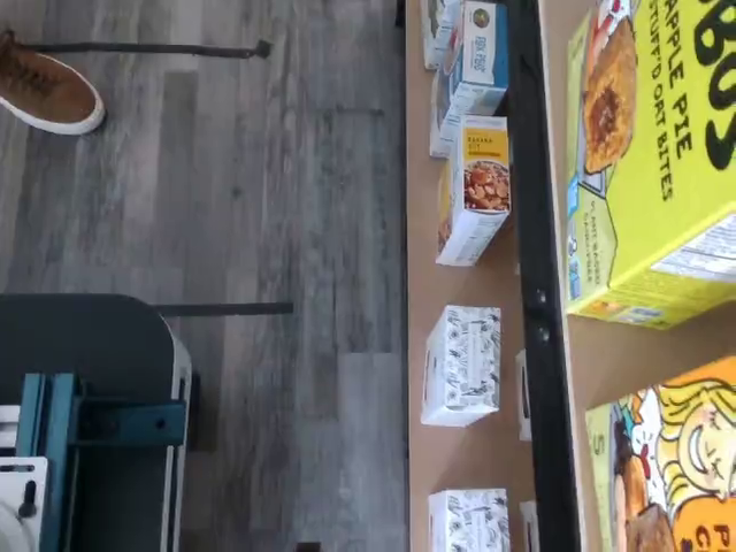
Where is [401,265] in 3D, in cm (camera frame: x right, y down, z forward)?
(3.8, -3.7, 110.4)

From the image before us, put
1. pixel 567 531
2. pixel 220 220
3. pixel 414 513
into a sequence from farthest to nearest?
pixel 220 220, pixel 414 513, pixel 567 531

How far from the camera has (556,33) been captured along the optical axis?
38.9 centimetres

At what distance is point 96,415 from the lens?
0.65 meters

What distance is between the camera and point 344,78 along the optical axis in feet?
3.96

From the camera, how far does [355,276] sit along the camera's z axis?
1.09 meters

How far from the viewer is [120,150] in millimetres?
1142

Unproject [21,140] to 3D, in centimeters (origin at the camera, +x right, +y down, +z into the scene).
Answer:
(-58.1, -24.0, 113.7)

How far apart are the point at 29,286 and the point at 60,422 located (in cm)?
52.5

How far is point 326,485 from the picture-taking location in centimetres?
99.0

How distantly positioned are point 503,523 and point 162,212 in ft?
2.33

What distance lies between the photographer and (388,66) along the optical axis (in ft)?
4.01

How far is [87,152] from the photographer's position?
113.7 centimetres

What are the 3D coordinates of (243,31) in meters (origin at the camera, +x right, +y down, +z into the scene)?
(-0.237, -0.452, 1.229)

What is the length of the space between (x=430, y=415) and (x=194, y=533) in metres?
0.37

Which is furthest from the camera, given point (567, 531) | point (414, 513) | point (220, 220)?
point (220, 220)

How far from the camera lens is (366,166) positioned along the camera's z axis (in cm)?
115.5

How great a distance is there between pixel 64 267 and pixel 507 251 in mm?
677

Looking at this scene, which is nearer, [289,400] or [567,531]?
[567,531]

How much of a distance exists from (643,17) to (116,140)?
102.9 centimetres

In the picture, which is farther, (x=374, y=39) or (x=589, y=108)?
(x=374, y=39)

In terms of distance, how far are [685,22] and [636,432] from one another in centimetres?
14.8

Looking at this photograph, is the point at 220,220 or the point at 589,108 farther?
the point at 220,220
